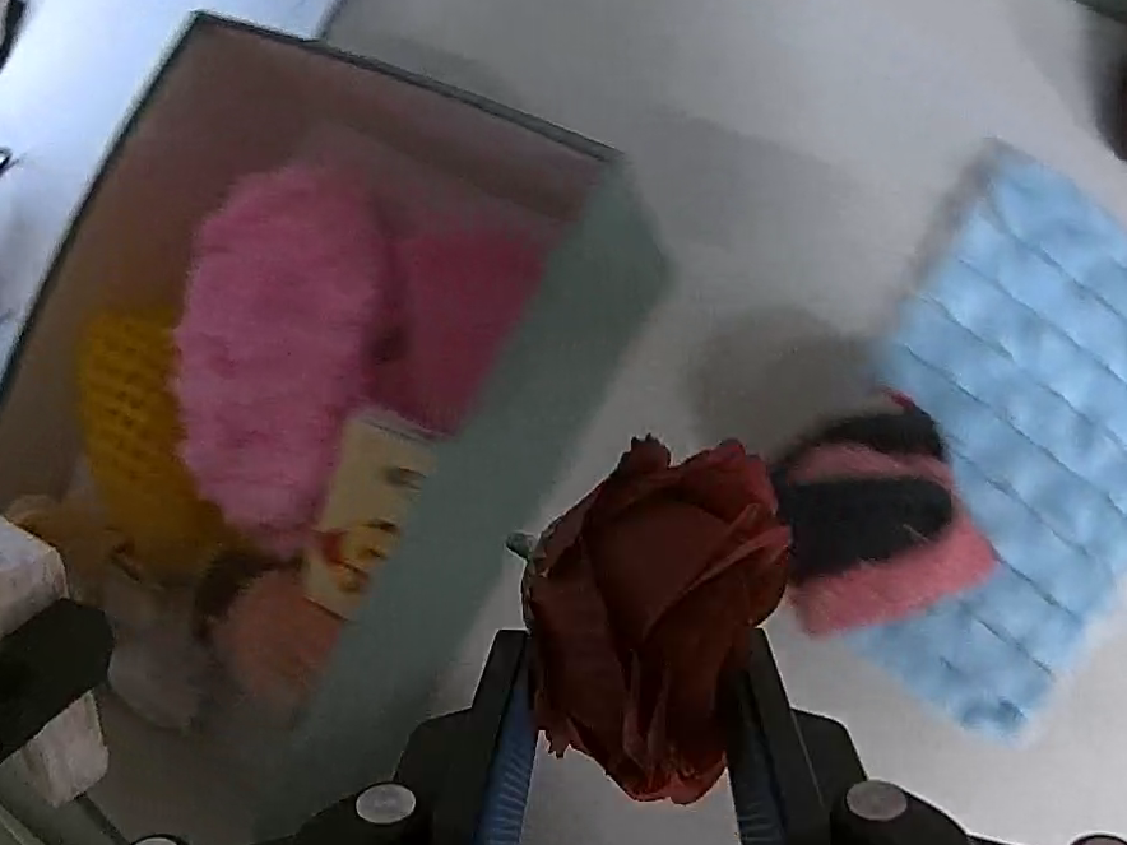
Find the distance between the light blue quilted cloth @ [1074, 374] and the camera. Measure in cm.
24.7
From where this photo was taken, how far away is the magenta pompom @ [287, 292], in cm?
24.9
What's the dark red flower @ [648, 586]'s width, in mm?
33
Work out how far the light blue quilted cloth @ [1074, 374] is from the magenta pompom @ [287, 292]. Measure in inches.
10.9
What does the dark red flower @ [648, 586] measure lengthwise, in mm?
47
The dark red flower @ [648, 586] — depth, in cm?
10.4
